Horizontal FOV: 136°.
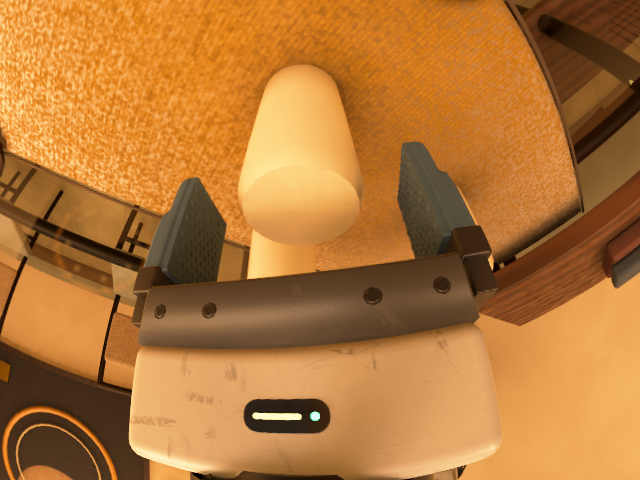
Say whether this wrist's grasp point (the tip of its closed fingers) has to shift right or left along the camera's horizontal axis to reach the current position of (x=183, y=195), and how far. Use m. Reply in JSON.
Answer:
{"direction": "left", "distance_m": 0.053}

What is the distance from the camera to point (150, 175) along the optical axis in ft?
0.732

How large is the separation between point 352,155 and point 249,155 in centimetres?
4.3

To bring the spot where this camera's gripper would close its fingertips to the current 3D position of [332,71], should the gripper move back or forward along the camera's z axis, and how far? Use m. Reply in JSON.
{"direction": "forward", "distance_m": 0.035}

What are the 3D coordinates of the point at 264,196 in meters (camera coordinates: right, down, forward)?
(-0.022, -0.017, 0.104)

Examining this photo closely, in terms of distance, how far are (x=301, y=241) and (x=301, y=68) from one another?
116mm

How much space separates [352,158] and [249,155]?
0.043m

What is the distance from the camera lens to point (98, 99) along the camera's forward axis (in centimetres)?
14.9

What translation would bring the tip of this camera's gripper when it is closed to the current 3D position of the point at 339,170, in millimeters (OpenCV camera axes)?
(16, 0, -31)

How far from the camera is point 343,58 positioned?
0.511 feet

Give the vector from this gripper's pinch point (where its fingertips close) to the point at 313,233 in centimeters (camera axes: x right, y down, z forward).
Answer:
(0.5, 2.3, -0.4)

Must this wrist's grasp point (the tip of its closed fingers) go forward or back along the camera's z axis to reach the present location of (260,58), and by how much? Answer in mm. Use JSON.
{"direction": "forward", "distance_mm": 23}

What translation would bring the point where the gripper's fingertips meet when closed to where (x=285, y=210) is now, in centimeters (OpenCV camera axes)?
(-0.6, 1.4, -1.7)

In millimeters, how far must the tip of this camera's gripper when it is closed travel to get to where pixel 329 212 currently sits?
24

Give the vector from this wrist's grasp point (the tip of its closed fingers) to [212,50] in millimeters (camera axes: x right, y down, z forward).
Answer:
(-65, -103, 13)

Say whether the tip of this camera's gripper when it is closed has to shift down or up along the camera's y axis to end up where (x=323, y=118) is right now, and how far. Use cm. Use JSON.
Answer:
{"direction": "up", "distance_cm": 2.8}

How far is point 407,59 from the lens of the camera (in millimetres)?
155

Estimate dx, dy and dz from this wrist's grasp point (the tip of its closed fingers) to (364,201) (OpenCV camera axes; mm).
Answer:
(54, -14, 145)

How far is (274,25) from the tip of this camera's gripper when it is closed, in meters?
0.114

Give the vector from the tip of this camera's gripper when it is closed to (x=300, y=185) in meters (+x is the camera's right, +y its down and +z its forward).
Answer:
(0.001, 0.005, -0.028)
